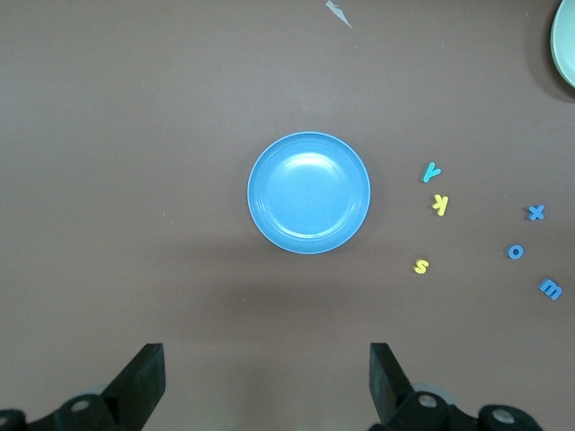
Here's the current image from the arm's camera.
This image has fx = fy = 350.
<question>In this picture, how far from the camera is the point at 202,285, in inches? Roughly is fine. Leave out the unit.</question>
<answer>24</answer>
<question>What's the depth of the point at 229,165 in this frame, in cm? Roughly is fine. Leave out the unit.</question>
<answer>58</answer>
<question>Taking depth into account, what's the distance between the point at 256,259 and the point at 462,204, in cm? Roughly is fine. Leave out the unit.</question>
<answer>36</answer>
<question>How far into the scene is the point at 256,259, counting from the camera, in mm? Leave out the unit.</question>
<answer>602</answer>
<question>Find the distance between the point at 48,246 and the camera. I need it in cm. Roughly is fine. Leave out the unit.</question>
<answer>60</answer>
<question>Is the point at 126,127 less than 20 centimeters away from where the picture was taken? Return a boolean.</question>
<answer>False</answer>
